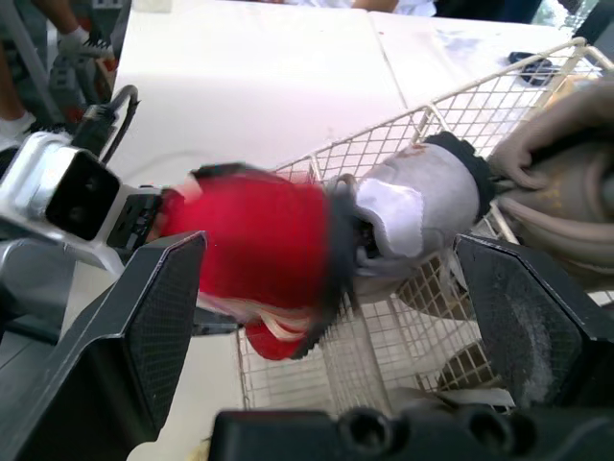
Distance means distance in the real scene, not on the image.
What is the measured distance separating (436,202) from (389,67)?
419mm

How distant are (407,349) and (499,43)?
0.55 metres

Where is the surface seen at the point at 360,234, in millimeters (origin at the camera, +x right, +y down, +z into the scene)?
(25, 2, 183)

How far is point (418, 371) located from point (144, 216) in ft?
0.74

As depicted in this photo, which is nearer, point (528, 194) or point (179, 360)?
point (179, 360)

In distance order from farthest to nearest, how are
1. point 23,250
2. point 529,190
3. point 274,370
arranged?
point 23,250 → point 274,370 → point 529,190

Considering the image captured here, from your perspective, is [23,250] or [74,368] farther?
[23,250]

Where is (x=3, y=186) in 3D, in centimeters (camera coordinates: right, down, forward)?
(-14.0, -2.0, 17.0)

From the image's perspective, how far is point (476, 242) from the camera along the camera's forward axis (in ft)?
0.31

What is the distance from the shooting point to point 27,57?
0.94m

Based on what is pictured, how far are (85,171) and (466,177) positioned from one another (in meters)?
0.19

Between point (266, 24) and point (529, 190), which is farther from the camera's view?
point (266, 24)

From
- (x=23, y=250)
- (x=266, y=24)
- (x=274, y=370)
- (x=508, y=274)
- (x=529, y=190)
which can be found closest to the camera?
(x=508, y=274)

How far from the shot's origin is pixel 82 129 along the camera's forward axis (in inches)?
8.62

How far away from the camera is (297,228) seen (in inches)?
5.98

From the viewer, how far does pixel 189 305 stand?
0.292ft

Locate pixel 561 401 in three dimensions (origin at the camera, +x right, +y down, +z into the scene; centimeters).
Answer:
(4.4, 2.9, 6.4)

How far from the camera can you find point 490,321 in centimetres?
8.7

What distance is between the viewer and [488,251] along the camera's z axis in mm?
88

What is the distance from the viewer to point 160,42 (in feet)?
1.68

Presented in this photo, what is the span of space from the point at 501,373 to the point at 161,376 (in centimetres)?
7.2

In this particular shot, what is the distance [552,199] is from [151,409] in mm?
176

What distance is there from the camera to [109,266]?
21.6 centimetres
